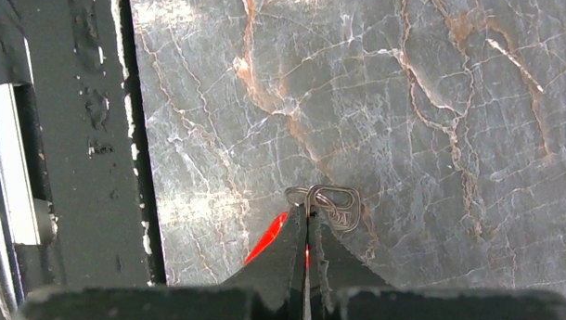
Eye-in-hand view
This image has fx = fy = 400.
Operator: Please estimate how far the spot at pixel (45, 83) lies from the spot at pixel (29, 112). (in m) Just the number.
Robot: 0.015
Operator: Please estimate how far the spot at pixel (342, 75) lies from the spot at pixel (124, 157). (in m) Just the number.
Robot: 0.099
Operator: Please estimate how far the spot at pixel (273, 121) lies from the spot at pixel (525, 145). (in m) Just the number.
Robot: 0.110
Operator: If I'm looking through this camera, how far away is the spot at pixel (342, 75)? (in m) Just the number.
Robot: 0.168
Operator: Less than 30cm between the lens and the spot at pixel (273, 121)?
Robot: Yes
